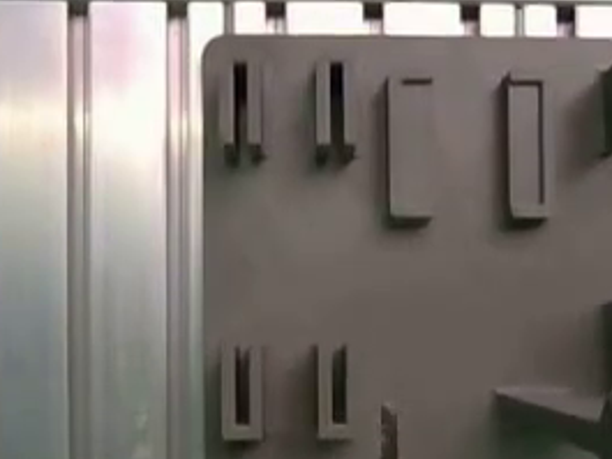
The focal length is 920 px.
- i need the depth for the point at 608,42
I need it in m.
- ~0.379 metres
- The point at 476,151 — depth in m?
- ~0.371 metres
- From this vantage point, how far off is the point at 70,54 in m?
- ~0.382 metres
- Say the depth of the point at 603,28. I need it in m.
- ~0.385 metres
